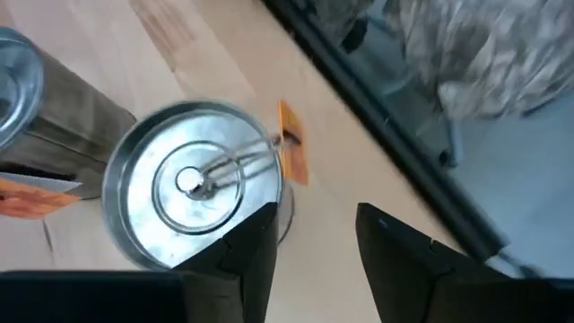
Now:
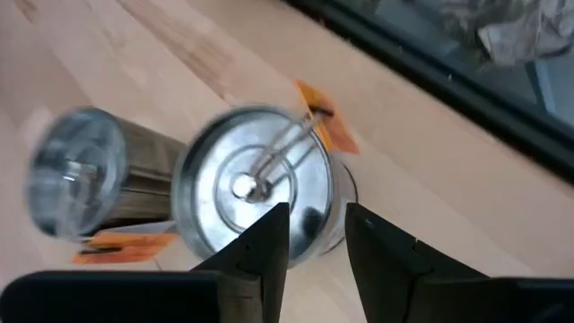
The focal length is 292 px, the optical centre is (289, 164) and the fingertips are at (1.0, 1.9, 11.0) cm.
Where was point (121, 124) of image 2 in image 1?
[47, 61]
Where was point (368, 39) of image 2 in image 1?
[328, 64]
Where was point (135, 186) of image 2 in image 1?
[44, 133]
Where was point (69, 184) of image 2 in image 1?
out of view
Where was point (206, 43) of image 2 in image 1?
[172, 12]
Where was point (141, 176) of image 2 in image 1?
[55, 124]
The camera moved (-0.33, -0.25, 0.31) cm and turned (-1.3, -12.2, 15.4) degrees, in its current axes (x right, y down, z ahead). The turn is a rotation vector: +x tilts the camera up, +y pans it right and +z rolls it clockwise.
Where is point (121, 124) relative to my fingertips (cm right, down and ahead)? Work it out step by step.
Match in image 1: (47, 61)
Lens distortion: small
Without the rotation = (47, 61) rotated by (1.3, 12.2, -15.4) degrees = (120, 120)
Parallax in y = 120 - 124 = -4 px, too small to triangulate
Depth by eye: about 16.6 cm
Right of the camera: about -9.7 cm
Down from the camera: about -2.3 cm
From the fingertips = (right, down, depth) - fingertips = (-9.7, -2.3, 16.6) - (1.0, 1.9, 11.0) = (-10.7, -4.2, 5.6) cm
Between the fingers? no
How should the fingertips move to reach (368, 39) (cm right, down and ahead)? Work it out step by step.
Match in image 1: (328, 64)
Lens distortion: small
Without the rotation = (328, 64) rotated by (1.3, 12.2, -15.4) degrees = (363, 36)
Parallax in x = 363 - 368 = -5 px, too small to triangulate
Depth by eye: about 21.9 cm
Right of the camera = (x - centre x) * depth / focal length = (368 - 289) * 21.9 / 292 = 5.9 cm
Down from the camera = (y - centre y) * depth / focal length = (39 - 164) * 21.9 / 292 = -9.4 cm
From the fingertips = (right, down, depth) - fingertips = (5.9, -9.4, 21.9) - (1.0, 1.9, 11.0) = (4.9, -11.3, 10.9) cm
Between the fingers? no
